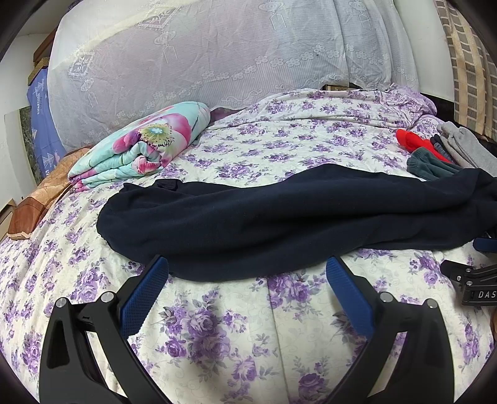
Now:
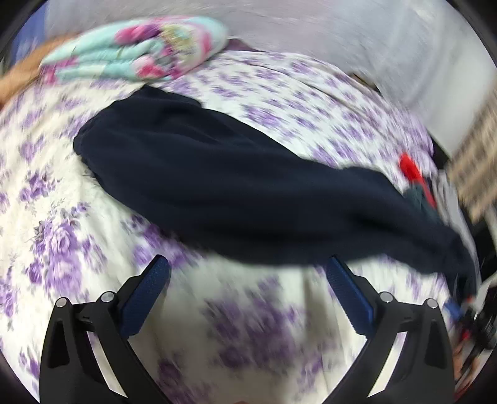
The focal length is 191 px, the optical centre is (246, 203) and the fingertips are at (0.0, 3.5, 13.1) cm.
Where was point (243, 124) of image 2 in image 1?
[210, 184]
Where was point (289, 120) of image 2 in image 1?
[261, 162]
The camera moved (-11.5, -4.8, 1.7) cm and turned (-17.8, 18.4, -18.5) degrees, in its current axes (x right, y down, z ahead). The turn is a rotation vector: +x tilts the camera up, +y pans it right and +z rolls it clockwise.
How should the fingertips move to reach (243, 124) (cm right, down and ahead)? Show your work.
In image 1: (210, 184)
Lens distortion: small
Without the rotation = (210, 184) rotated by (17.8, -18.4, 18.5) degrees = (154, 89)
Parallax in x = 154 - 243 = -89 px
Pixels from centre = 154 - 246 = -92 px
Depth = (focal length × move right - pixels from centre × move ahead) / parallax = (191 × (-11.5) - (-92) × 1.7) / (-89) = (-2196.5 - (-156.4)) / (-89) = -2040.1 / (-89) = 22.9 cm
Right of the camera ≈ -0.4 cm
Down from the camera ≈ -10.2 cm
Offset = (right, down, depth) - fingertips = (-0.4, -10.2, 22.9) - (0.0, 3.5, 13.1) = (-0.4, -13.7, 9.8) cm
Between the fingers? no
